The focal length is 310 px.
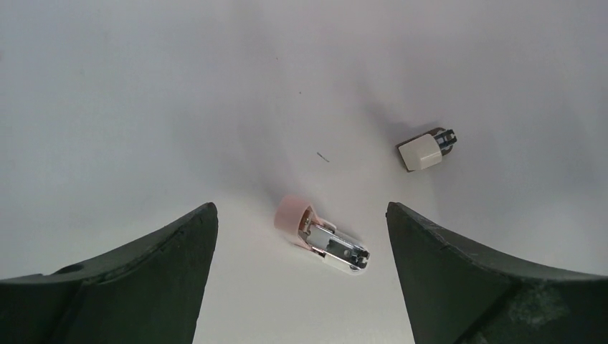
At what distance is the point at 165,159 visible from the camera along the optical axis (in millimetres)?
223

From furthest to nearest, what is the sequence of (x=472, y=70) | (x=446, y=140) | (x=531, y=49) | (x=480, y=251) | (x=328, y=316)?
(x=531, y=49)
(x=472, y=70)
(x=446, y=140)
(x=328, y=316)
(x=480, y=251)

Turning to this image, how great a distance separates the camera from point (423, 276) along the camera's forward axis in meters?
0.104

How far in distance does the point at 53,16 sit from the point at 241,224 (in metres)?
0.199

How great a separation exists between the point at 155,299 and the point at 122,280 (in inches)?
0.75

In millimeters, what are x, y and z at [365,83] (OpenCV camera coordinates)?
(55, -85, 288)

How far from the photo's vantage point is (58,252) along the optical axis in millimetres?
193

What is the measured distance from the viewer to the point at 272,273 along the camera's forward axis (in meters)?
0.231

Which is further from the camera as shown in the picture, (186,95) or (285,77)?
(285,77)

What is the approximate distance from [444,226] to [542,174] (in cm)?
15.0

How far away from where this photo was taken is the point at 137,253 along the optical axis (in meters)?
0.086

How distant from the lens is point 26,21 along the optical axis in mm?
211

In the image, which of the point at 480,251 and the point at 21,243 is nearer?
the point at 480,251

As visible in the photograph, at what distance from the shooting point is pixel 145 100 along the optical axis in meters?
0.225

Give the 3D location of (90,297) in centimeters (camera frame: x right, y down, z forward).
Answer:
(-4.3, 2.4, 6.1)

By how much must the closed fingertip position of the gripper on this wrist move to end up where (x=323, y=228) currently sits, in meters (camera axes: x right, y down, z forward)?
(0.015, 0.024, 0.086)

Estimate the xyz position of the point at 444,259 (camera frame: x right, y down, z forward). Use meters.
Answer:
(0.040, 0.024, 0.089)

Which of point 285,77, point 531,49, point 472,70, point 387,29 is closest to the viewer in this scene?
point 285,77

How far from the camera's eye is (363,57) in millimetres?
293

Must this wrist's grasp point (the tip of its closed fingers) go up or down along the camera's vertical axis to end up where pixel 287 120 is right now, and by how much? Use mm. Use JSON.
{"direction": "up", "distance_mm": 62}

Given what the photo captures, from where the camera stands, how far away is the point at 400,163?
0.284 metres

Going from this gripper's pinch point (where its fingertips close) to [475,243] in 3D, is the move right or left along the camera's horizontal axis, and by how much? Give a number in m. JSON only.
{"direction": "right", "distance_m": 0.053}

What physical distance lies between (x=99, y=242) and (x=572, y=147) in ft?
1.593

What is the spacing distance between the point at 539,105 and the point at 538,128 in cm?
3.0

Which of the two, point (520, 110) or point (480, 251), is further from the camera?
point (520, 110)

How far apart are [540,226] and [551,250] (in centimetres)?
2.8

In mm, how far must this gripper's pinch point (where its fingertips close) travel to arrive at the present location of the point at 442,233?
67
